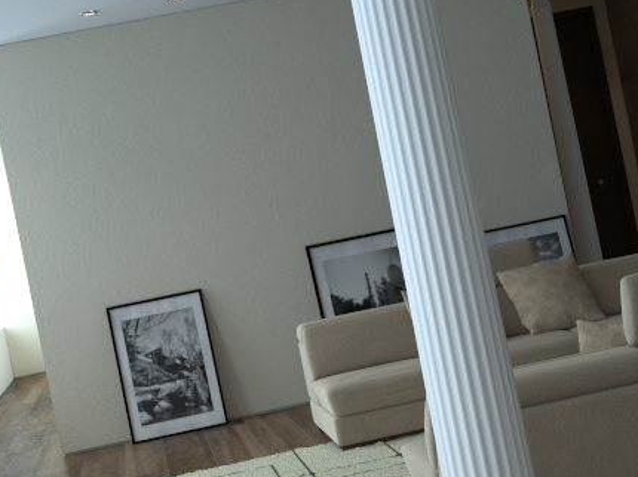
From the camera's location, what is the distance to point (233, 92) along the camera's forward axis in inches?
378

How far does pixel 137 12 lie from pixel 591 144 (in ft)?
18.4

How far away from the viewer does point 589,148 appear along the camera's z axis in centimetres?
1313

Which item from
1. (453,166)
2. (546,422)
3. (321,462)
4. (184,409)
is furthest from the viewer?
(184,409)

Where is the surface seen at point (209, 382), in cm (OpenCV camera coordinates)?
(-79, 104, 943)

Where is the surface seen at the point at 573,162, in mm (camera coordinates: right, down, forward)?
(1980, -597, 10398)

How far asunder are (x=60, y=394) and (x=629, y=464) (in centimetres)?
562

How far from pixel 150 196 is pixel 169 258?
0.47 meters

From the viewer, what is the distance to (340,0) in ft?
31.9

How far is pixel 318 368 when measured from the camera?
26.1 ft

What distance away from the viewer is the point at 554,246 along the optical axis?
32.4ft

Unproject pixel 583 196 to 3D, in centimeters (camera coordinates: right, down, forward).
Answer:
(206, -33, 1041)

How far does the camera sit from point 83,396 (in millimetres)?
9422

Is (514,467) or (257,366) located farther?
(257,366)

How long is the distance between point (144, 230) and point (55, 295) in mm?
795

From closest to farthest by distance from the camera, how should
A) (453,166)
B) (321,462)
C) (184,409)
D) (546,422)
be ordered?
(453,166) < (546,422) < (321,462) < (184,409)

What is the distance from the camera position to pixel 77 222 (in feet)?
30.9

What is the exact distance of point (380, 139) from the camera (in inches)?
103

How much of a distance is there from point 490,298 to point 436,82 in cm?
43

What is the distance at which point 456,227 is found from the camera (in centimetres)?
256

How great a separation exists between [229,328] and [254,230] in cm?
74

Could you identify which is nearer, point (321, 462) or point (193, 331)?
point (321, 462)
